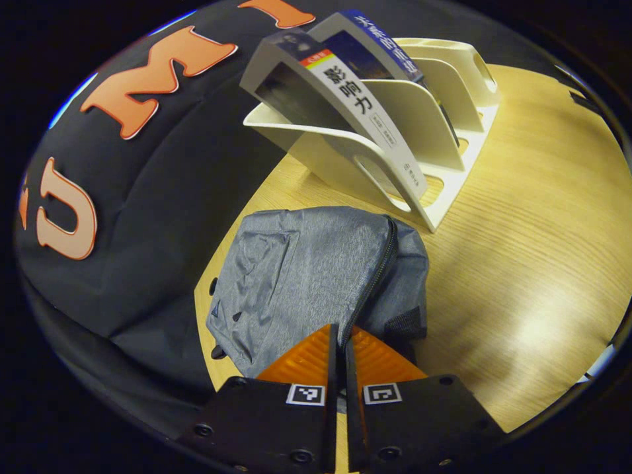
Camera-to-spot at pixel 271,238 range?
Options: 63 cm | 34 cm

34 cm

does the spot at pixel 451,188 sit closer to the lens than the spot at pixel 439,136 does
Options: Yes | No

No

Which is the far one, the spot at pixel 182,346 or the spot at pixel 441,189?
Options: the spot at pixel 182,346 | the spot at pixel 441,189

the spot at pixel 182,346

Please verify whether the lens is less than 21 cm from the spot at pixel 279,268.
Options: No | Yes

No

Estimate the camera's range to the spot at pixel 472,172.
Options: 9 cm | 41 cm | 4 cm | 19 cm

19 cm

